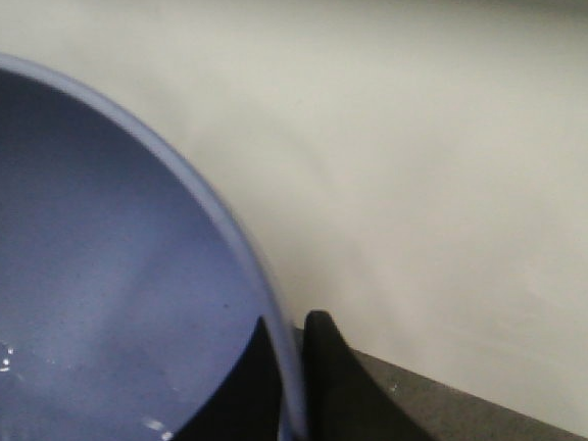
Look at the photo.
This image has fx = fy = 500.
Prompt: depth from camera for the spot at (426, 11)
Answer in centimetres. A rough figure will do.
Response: about 27 cm

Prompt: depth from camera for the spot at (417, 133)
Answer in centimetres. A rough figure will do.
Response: about 31 cm

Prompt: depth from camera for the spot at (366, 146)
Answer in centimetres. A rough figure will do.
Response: about 32 cm

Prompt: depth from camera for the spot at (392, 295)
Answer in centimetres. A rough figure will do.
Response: about 38 cm

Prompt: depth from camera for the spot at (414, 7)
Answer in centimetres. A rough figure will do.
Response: about 27 cm

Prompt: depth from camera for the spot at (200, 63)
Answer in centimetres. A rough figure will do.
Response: about 33 cm

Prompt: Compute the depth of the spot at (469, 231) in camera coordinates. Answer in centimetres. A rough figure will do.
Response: about 33 cm

